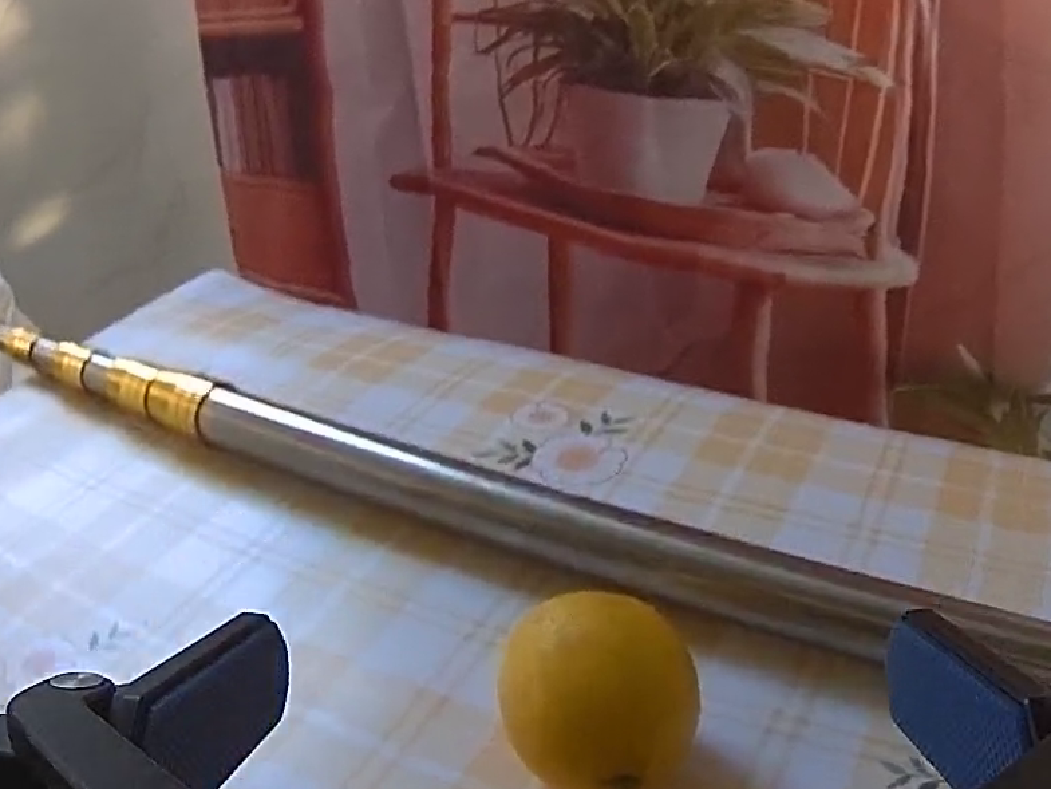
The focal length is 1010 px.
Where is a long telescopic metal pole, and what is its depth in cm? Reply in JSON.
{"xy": [682, 565], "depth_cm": 33.0}
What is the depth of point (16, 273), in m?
1.237
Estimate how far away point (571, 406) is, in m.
0.471
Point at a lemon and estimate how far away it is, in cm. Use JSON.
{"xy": [600, 687], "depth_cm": 25.2}
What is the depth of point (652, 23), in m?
0.706
